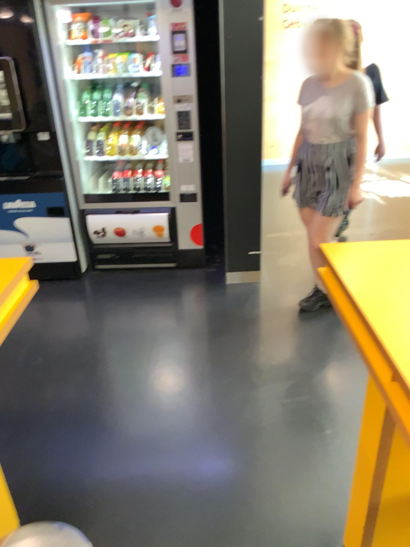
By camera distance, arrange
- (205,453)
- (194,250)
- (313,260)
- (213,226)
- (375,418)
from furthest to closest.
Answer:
(213,226), (194,250), (313,260), (205,453), (375,418)

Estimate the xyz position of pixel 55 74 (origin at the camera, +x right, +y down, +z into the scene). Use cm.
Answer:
(-96, -124, 290)

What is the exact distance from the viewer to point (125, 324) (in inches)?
110

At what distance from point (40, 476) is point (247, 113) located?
219 centimetres

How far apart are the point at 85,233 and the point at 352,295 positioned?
96.5 inches

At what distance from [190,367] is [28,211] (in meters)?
1.64

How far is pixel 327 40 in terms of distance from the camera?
7.29 ft

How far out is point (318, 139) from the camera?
7.86 feet

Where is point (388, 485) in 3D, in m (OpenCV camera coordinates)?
(0.49, 0.58, 1.20)

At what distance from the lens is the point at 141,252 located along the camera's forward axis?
3.48 m

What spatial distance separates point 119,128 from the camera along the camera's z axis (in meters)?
3.33

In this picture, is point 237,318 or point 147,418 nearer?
point 147,418

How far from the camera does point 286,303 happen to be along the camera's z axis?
2924 mm

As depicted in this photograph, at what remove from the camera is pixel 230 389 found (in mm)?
2225

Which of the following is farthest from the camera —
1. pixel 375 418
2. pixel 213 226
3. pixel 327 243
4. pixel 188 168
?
pixel 213 226

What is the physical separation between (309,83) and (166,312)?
1.59 m

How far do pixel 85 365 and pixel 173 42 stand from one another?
6.63 feet

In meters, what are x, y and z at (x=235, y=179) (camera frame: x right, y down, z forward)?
(0.20, -0.56, 2.87)

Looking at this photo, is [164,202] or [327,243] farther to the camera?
[164,202]

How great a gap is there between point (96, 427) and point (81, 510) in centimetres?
41

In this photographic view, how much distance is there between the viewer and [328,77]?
7.64ft

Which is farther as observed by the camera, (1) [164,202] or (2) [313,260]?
(1) [164,202]

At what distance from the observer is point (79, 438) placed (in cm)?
197
